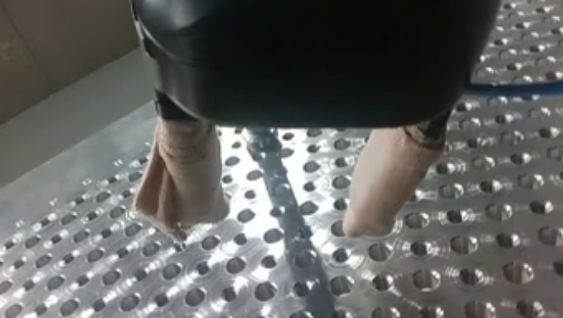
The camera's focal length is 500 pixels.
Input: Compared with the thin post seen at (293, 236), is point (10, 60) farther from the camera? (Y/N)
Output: Y
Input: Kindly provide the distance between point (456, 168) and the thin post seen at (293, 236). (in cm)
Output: The distance is about 7.2 centimeters.
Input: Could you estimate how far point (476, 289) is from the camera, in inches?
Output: Maybe 6.4 inches.
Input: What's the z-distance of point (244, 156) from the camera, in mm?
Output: 257 millimeters.
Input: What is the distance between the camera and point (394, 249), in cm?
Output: It's about 18.3 centimeters away.
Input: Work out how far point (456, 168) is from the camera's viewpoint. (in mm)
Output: Close to 210 millimeters.
